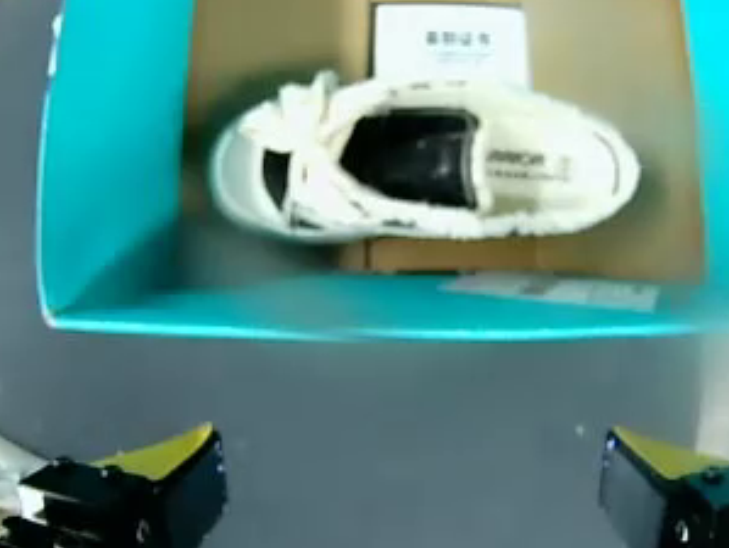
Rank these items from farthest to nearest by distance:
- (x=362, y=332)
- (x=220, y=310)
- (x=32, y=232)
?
(x=32, y=232)
(x=220, y=310)
(x=362, y=332)

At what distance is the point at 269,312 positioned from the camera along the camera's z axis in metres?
0.231

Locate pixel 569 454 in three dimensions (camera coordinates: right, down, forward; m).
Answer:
(0.148, 0.134, 0.343)

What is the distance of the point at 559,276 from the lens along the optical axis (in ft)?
1.051

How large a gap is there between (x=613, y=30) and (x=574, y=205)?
0.497 feet

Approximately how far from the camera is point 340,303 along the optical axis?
0.249 meters

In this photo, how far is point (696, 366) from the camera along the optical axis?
13.00 inches

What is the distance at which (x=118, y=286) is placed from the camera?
274 millimetres

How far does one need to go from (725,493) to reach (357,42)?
13.71 inches

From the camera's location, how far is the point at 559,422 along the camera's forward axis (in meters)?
0.342

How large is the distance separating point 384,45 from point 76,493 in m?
0.341

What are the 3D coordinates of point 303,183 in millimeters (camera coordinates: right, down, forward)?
(-33, -49, 276)

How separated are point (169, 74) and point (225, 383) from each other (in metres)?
0.223

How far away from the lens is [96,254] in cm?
25.1

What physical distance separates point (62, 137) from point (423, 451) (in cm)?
30.2

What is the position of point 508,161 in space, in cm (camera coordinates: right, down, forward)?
(8.7, -6.9, 30.3)

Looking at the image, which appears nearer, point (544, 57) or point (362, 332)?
point (362, 332)

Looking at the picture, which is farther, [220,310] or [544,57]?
[544,57]

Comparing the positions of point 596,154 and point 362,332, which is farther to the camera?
point 596,154

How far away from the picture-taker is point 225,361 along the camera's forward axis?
363mm

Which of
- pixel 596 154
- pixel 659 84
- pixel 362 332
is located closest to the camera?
pixel 362 332

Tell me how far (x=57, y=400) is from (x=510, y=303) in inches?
14.86

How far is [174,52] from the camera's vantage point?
1.065 feet
